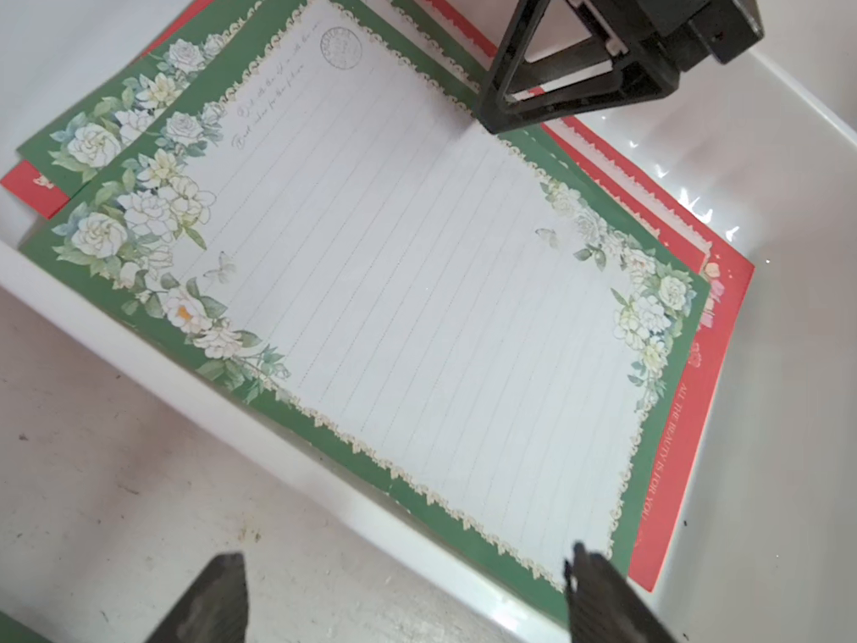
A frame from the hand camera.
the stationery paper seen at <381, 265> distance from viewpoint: 24 cm
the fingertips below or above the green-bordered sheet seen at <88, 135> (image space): below
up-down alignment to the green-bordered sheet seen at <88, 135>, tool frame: 3 cm up
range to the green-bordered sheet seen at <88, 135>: 21 cm
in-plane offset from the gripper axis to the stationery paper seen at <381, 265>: 1 cm to the left / 2 cm down
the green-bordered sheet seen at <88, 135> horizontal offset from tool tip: 12 cm to the left
